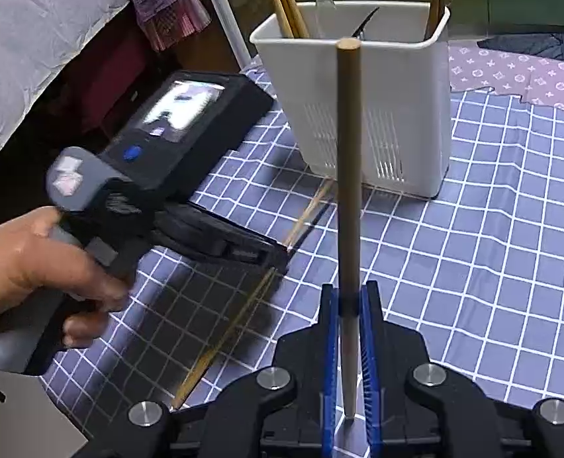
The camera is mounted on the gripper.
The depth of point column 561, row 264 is 10.2 inches.
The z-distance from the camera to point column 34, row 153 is 59.6 inches.
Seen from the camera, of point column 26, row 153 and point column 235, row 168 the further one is point column 26, row 153.
